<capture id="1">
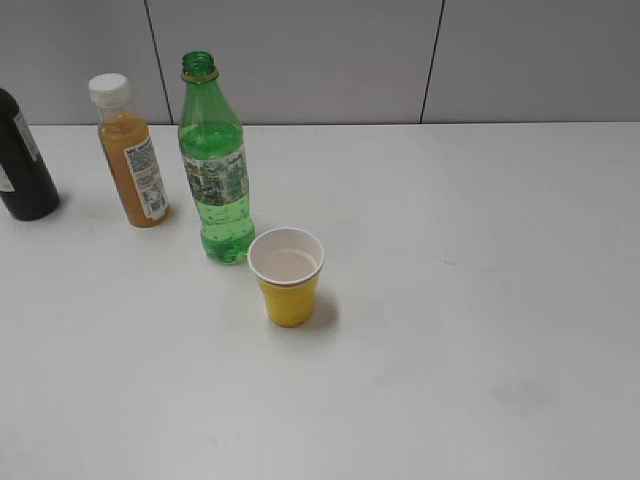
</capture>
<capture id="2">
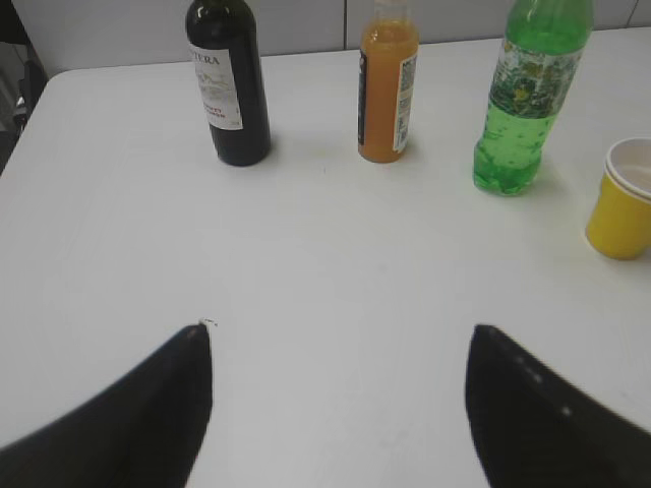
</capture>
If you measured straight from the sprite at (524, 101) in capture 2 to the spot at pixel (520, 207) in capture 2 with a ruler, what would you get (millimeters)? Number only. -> 117
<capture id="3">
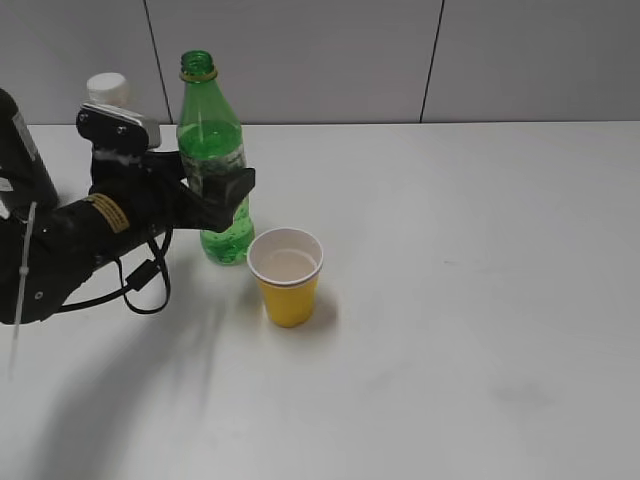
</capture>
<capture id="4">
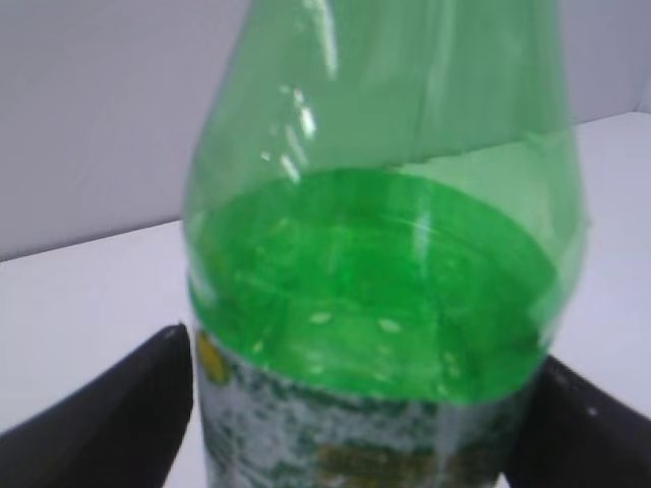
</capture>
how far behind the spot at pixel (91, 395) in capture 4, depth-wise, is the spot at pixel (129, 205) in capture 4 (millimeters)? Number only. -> 266
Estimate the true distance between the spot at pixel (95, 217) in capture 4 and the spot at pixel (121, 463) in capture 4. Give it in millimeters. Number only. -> 289
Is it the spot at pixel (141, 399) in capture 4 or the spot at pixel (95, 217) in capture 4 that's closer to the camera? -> spot at pixel (141, 399) in capture 4
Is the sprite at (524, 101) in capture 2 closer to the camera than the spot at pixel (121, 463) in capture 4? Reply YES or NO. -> NO
